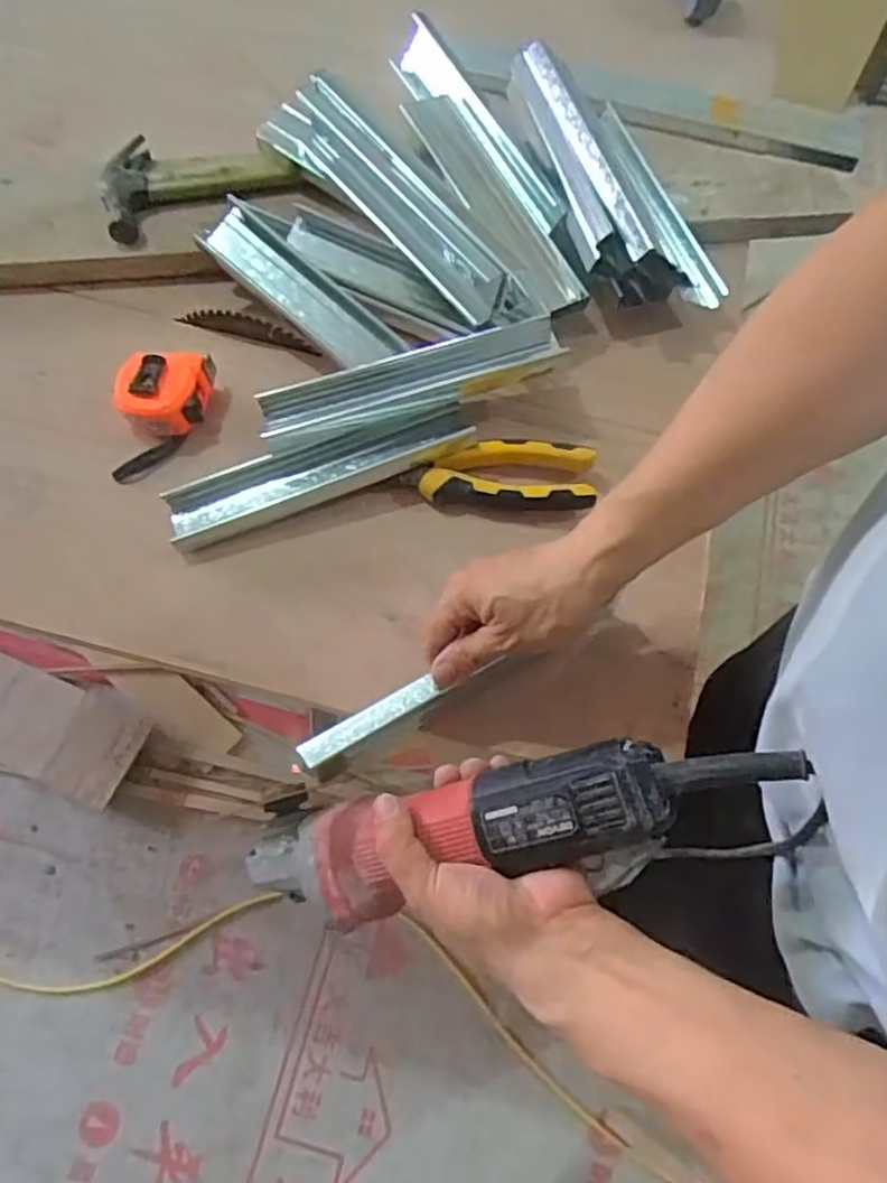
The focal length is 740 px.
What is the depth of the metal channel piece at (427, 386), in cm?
59.3
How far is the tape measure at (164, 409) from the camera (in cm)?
57.9
